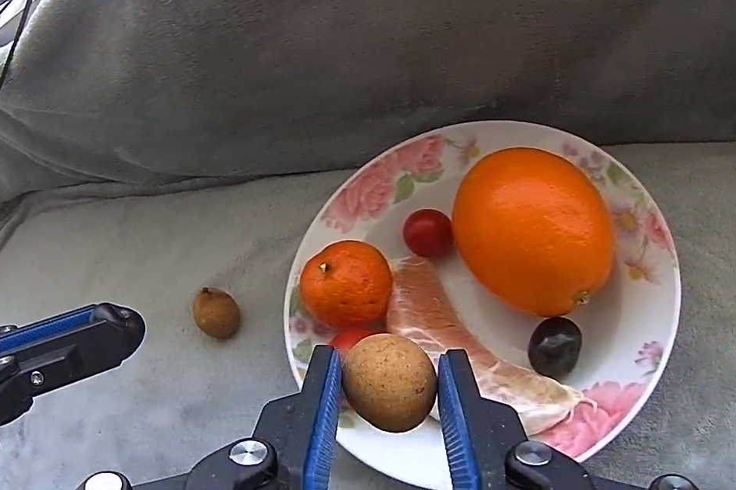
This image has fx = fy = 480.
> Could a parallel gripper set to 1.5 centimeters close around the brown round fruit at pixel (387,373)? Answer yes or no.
no
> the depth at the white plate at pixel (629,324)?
about 17.9 centimeters
